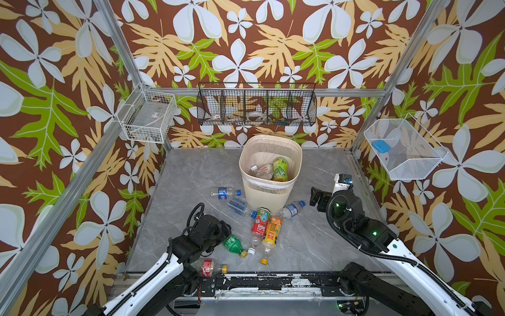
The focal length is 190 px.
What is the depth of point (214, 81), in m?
0.917
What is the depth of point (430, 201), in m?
0.717
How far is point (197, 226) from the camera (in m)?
0.620
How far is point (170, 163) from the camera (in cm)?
116.2
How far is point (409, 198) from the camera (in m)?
0.810
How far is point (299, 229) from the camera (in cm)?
90.6
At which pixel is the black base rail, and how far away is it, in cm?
(330, 284), 75.8 cm
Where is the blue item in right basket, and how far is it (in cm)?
(380, 145), 87.7 cm
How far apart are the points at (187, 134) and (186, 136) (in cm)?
2.0
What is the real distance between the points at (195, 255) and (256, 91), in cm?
74.7
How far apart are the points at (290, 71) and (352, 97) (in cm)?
35.6
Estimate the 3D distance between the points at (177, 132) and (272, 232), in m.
0.800
